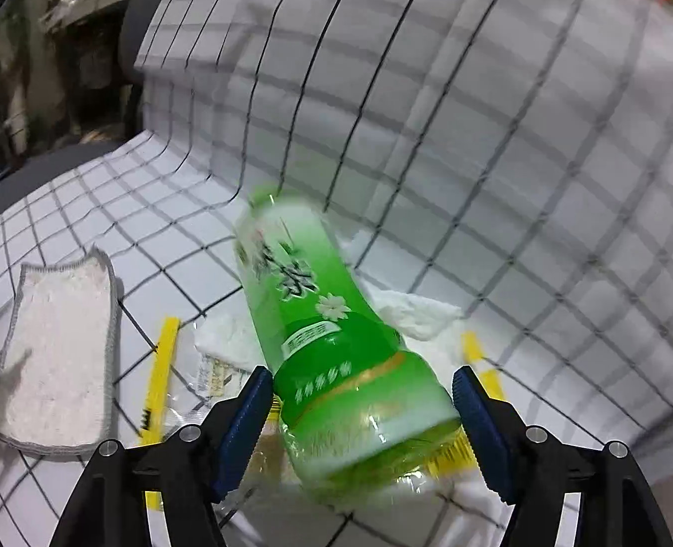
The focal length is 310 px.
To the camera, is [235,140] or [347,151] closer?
[347,151]

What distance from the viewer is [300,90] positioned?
0.656ft

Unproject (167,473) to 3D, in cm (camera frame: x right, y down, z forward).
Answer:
(-4.3, 4.8, 5.5)

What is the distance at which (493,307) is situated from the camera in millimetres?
212

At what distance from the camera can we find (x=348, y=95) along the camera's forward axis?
187 millimetres

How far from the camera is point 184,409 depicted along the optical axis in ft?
0.438

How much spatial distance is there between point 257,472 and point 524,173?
228 mm

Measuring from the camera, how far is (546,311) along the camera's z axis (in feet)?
0.620

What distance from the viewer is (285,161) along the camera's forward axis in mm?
241

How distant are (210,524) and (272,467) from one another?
0.096 metres

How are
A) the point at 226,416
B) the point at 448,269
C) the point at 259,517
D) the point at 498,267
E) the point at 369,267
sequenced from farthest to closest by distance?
the point at 369,267, the point at 448,269, the point at 498,267, the point at 259,517, the point at 226,416

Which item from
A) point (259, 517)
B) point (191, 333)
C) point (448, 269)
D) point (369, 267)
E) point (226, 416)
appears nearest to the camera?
point (226, 416)

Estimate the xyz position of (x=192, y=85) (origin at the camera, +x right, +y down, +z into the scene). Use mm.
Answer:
(-147, -189, 243)

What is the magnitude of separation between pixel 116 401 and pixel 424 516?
0.586 feet

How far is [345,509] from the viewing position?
0.122m

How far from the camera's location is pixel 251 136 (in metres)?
0.243

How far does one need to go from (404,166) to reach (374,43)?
0.090 m

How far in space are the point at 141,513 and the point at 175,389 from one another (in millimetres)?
96

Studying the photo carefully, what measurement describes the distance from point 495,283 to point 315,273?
0.470ft

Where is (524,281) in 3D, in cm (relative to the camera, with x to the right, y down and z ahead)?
(13.4, 0.4, 19.1)

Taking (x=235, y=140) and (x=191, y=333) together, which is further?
(x=235, y=140)

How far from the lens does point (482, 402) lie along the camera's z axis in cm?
8.2

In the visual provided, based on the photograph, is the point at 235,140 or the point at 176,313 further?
the point at 235,140
